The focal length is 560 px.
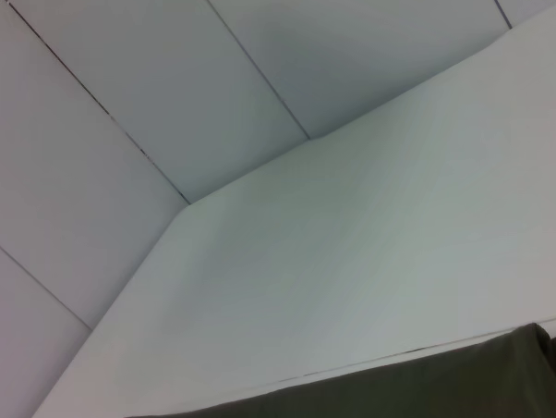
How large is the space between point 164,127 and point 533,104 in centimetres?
77.3

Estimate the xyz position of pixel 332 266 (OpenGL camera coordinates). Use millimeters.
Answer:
(63, -66, -642)

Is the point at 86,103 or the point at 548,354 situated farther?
the point at 86,103

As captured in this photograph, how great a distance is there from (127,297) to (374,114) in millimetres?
561

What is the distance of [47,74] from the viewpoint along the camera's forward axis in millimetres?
1140

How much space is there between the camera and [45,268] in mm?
1029

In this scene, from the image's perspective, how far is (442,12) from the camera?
0.86 meters

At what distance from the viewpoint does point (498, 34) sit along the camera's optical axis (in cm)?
85.0

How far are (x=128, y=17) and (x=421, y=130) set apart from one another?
60.7cm

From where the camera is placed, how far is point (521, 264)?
0.45 m

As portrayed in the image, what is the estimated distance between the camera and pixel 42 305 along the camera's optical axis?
39.65 inches

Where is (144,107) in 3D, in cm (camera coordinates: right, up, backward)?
(-28.0, 21.2, -118.2)

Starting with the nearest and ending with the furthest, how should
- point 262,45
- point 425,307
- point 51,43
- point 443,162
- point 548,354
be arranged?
point 548,354 < point 425,307 < point 443,162 < point 262,45 < point 51,43

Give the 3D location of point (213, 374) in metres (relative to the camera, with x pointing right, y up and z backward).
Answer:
(-0.072, -0.185, -0.634)

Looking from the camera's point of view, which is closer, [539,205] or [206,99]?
[539,205]

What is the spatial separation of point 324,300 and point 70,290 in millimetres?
632

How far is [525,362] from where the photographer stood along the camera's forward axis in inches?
14.46

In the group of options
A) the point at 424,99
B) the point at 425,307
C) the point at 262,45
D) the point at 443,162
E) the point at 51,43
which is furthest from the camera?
the point at 51,43

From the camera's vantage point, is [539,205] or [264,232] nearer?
[539,205]

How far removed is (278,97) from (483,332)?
70.9cm

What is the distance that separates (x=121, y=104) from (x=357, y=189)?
0.65 meters

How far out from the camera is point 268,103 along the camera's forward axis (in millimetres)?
1062

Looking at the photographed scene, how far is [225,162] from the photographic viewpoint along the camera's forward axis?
1.20 m
